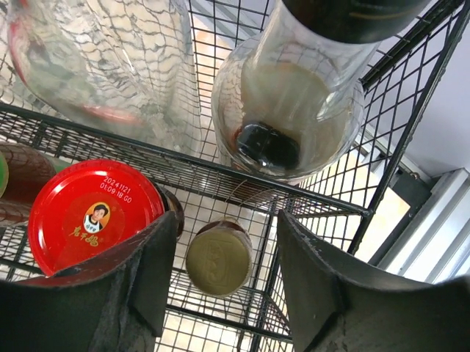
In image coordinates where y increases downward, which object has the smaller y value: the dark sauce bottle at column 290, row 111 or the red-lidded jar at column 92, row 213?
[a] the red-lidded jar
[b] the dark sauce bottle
b
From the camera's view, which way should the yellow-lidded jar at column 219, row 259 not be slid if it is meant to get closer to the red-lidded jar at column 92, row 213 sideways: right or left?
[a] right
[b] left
a
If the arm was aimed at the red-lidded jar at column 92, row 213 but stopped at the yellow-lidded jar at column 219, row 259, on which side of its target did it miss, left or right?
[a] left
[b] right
b
